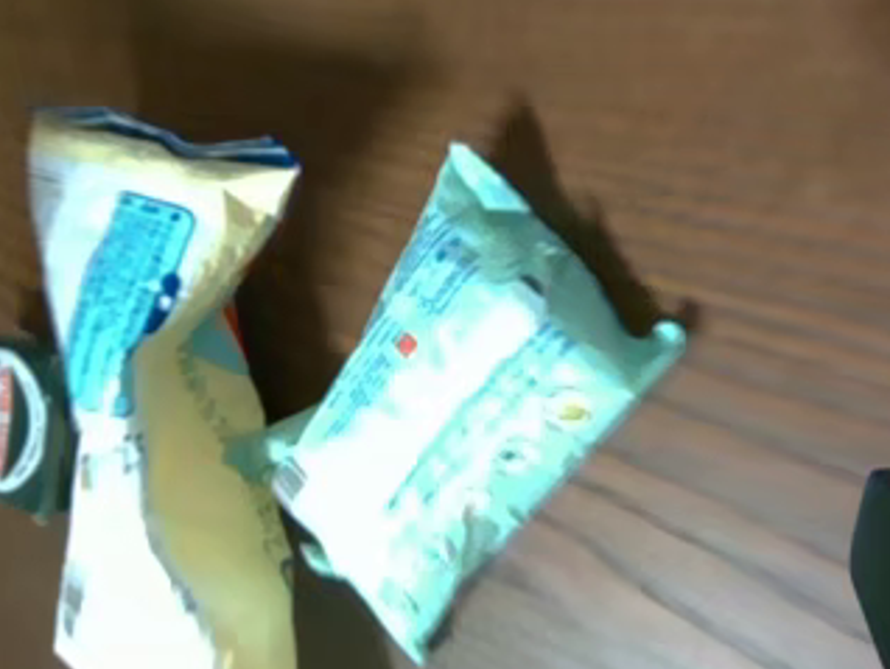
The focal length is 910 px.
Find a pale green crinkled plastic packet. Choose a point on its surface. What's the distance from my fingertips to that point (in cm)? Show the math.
Where the fingertips would meet: at (361, 580), depth ≈ 9.5 cm
Pale green crinkled plastic packet: at (493, 379), depth ≈ 22.2 cm
Ahead = object depth - fingertip depth = 22.2 - 9.5 = 12.7 cm
Right of the fingertips ≈ 3.2 cm
Down from the fingertips ≈ -0.3 cm
Total distance = √(ahead² + right² + down²) = √(12.7² + 3.2² + (-0.3)²) = 13.1 cm
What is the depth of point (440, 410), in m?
0.23
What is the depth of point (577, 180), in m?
0.24
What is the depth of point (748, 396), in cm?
21.4
